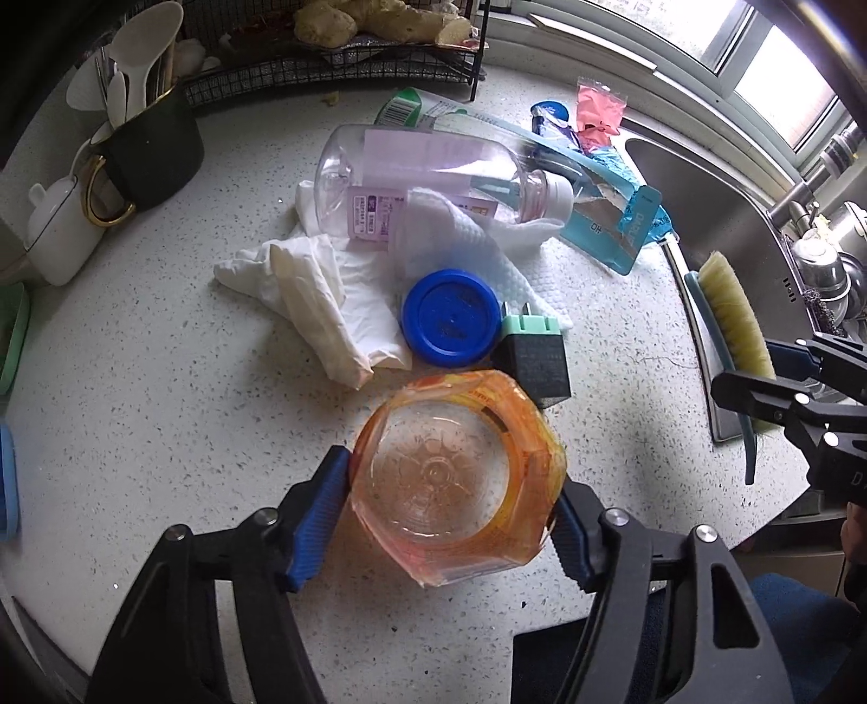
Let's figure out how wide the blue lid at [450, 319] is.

Around 4.2 centimetres, I'd say.

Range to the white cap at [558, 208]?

Roughly 15.6 centimetres from the viewpoint.

